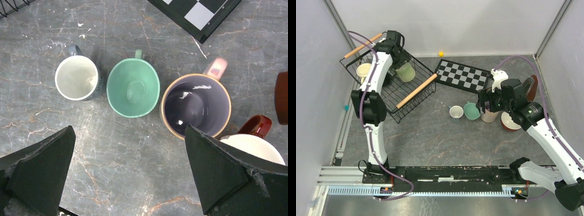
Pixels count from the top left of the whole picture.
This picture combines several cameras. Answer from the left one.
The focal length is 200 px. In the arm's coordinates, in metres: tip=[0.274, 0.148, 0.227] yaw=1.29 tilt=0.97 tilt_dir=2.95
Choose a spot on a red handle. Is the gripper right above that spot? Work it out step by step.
Red handle: pixel (261, 125)
Going straight down, the gripper lands at: (145, 126)
Offset right in the image ≈ 0.170 m
Offset up in the image ≈ 0.003 m
Image right, in the arm's axes = (cos(yaw), sin(yaw)) = (cos(1.29), sin(1.29)) = (0.277, 0.961)
Image up, in the arm's axes = (-sin(yaw), cos(yaw)) = (-0.961, 0.277)
Move = offset right × image right + offset up × image up = 0.170 × (0.277, 0.961) + 0.003 × (-0.961, 0.277) = (0.044, 0.164) m
Goal = tip + move = (0.274, 0.148) + (0.044, 0.164) = (0.318, 0.312) m
Length of the move = √(0.044² + 0.164²) = 0.170 m
Lined up (within 0.02 m)? 0.170 ≥ 0.02, so no
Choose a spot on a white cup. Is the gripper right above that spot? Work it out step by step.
White cup: pixel (76, 77)
Going straight down, the gripper lands at: (145, 126)
Offset right in the image ≈ -0.115 m
Offset up in the image ≈ 0.084 m
Image right, in the arm's axes = (cos(yaw), sin(yaw)) = (cos(1.29), sin(1.29)) = (0.277, 0.961)
Image up, in the arm's axes = (-sin(yaw), cos(yaw)) = (-0.961, 0.277)
Move = offset right × image right + offset up × image up = -0.115 × (0.277, 0.961) + 0.084 × (-0.961, 0.277) = (-0.113, -0.087) m
Goal = tip + move = (0.274, 0.148) + (-0.113, -0.087) = (0.161, 0.061) m
Length of the move = √((-0.113)² + (-0.087)²) = 0.143 m
Lined up (within 0.02 m)? 0.143 ≥ 0.02, so no
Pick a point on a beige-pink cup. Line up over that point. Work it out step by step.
Beige-pink cup: pixel (195, 106)
Going straight down, the gripper lands at: (145, 126)
Offset right in the image ≈ 0.093 m
Offset up in the image ≈ 0.038 m
Image right, in the arm's axes = (cos(yaw), sin(yaw)) = (cos(1.29), sin(1.29)) = (0.277, 0.961)
Image up, in the arm's axes = (-sin(yaw), cos(yaw)) = (-0.961, 0.277)
Move = offset right × image right + offset up × image up = 0.093 × (0.277, 0.961) + 0.038 × (-0.961, 0.277) = (-0.011, 0.100) m
Goal = tip + move = (0.274, 0.148) + (-0.011, 0.100) = (0.263, 0.248) m
Length of the move = √((-0.011)² + 0.100²) = 0.101 m
Lined up before the move (within 0.02 m)? 0.101 ≥ 0.02, so no
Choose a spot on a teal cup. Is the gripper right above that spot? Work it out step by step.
Teal cup: pixel (133, 88)
Going straight down, the gripper lands at: (145, 126)
Offset right in the image ≈ -0.021 m
Offset up in the image ≈ 0.073 m
Image right, in the arm's axes = (cos(yaw), sin(yaw)) = (cos(1.29), sin(1.29)) = (0.277, 0.961)
Image up, in the arm's axes = (-sin(yaw), cos(yaw)) = (-0.961, 0.277)
Move = offset right × image right + offset up × image up = -0.021 × (0.277, 0.961) + 0.073 × (-0.961, 0.277) = (-0.076, 0.000) m
Goal = tip + move = (0.274, 0.148) + (-0.076, 0.000) = (0.198, 0.148) m
Length of the move = √((-0.076)² + 0.000²) = 0.076 m
Lined up (within 0.02 m)? 0.076 ≥ 0.02, so no
